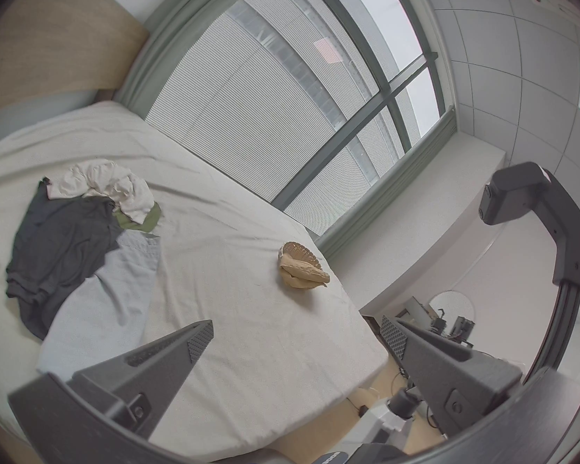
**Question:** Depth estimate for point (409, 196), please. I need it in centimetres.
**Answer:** The camera is 198.6 centimetres from point (409, 196).

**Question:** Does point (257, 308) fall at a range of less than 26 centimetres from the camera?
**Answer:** no

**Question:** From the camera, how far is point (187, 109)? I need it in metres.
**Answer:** 0.999 metres.

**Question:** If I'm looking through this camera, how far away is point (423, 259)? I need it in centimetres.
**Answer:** Around 181.2 centimetres.

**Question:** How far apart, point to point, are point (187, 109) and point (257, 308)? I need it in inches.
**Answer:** Estimated: 52.5 inches.

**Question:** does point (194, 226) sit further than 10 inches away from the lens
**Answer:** yes

